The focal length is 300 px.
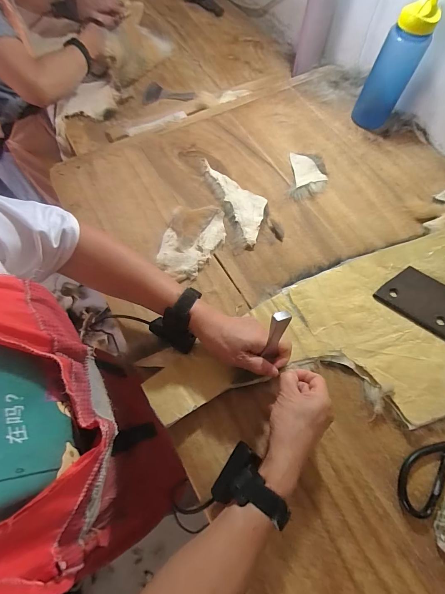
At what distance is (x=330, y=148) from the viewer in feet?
2.235

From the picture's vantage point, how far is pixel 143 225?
1.889ft

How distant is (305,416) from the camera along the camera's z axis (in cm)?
36.2

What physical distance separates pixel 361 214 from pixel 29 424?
0.635 m

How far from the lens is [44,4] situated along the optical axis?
0.797 m

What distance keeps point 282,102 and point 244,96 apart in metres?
0.094

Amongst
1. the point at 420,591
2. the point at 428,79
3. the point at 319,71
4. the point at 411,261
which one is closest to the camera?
the point at 420,591

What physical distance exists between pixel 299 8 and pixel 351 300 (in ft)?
2.803

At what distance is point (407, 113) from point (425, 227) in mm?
308

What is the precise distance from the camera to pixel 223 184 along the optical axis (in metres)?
0.618

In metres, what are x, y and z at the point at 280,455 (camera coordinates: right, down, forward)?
(0.065, 0.177, 0.343)

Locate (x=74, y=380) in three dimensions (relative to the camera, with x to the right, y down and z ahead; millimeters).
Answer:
(-150, 84, 307)

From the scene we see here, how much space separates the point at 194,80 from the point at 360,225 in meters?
0.621

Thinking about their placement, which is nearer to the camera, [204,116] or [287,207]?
[287,207]

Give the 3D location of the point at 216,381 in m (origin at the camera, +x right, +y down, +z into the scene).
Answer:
(-0.009, 0.123, 0.446)

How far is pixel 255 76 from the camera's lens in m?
0.836

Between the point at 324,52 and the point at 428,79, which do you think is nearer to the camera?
the point at 428,79

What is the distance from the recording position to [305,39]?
83.7 cm

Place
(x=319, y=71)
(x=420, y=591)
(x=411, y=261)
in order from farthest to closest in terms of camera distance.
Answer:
(x=319, y=71), (x=411, y=261), (x=420, y=591)

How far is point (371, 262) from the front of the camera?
1.833 ft

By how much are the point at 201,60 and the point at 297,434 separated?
39.81 inches

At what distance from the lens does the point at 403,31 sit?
1.824ft
